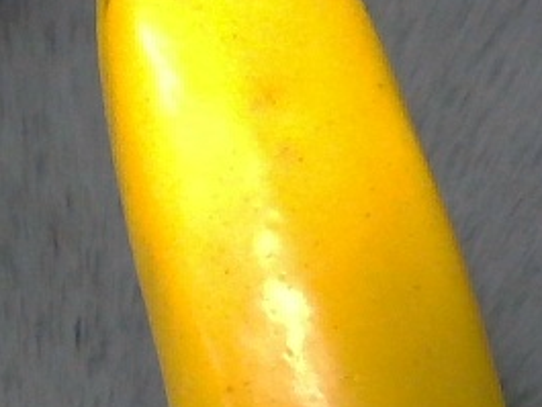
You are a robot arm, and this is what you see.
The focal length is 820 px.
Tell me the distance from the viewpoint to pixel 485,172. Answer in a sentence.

The z-distance from the camera to pixel 485,172 is 188 millimetres.

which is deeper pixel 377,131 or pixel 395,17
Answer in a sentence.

Measured from the camera, the farther of pixel 377,131 and pixel 395,17 is pixel 395,17.

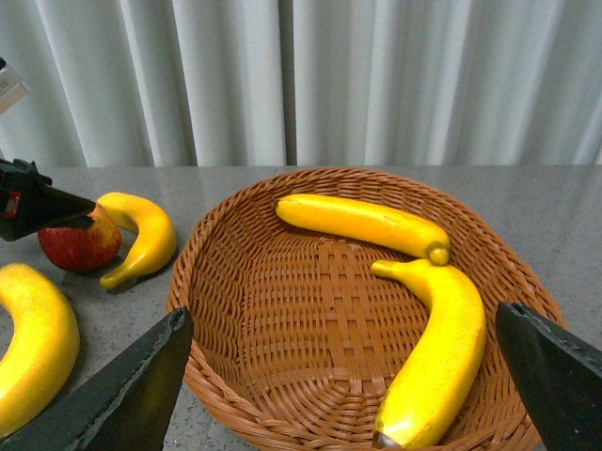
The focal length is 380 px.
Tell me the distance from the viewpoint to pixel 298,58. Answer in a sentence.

The z-distance from the camera to pixel 298,58 is 561 millimetres.

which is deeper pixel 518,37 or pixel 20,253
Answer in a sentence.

Measured from the camera, the farther of pixel 518,37 and pixel 20,253 is pixel 518,37.

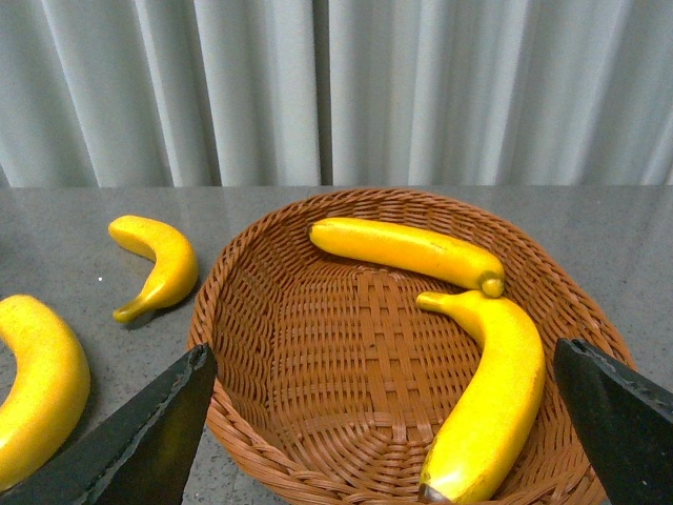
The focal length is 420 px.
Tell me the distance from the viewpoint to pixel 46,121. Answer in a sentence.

The z-distance from the camera to pixel 46,121 is 625 millimetres.

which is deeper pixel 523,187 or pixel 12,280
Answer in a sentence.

Measured from the camera, the farther of pixel 523,187 and pixel 12,280 is pixel 523,187.

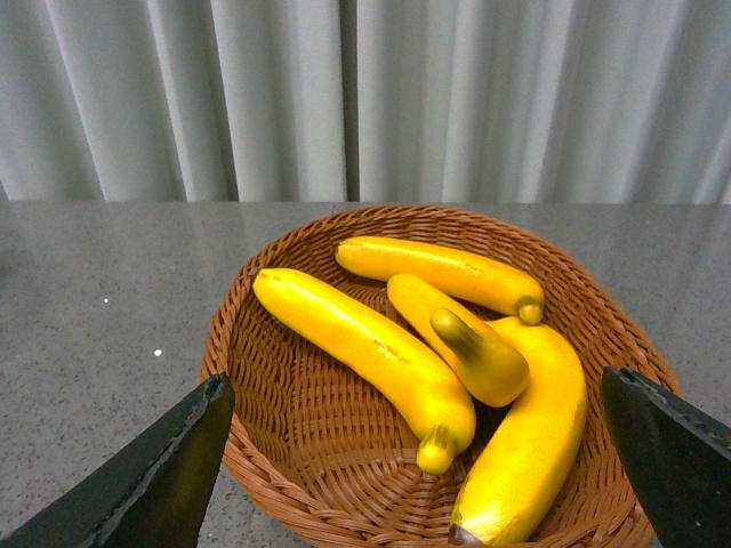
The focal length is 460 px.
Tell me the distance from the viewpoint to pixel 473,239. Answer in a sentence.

The z-distance from the camera to pixel 473,239 is 413 millimetres.

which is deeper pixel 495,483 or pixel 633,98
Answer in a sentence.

Measured from the camera, the farther of pixel 495,483 and pixel 633,98 is pixel 633,98.

